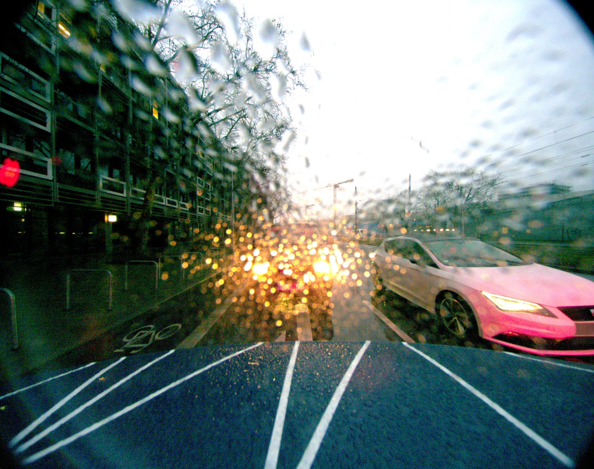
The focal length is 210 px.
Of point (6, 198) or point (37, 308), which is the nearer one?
point (37, 308)

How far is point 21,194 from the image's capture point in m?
10.3

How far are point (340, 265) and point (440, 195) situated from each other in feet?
192

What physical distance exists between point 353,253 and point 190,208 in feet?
77.4

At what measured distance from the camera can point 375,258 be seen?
5717mm

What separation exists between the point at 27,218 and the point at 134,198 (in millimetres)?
6399

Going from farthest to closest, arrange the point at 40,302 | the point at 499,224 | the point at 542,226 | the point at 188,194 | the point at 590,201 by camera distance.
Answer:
the point at 499,224, the point at 542,226, the point at 590,201, the point at 188,194, the point at 40,302

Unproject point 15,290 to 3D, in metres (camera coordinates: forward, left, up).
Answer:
(6.19, 8.40, -1.60)

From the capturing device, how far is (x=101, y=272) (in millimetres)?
9077

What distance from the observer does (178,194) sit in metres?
23.5

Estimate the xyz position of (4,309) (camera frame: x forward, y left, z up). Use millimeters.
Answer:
(4781, 6726, -1667)

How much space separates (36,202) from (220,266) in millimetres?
10428

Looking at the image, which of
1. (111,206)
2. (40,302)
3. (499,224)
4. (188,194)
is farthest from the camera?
(499,224)

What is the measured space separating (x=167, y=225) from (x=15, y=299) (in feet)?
63.8

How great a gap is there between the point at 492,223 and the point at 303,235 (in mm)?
56254

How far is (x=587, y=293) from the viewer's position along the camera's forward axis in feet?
8.57

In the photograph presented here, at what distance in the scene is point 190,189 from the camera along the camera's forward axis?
1126 inches

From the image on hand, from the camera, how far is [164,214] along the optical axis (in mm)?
20888

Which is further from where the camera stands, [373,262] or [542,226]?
[542,226]

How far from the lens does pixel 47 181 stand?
10.8 m

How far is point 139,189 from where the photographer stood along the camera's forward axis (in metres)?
19.5

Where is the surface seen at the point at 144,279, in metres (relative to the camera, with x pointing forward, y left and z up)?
(7.94, 5.85, -1.64)
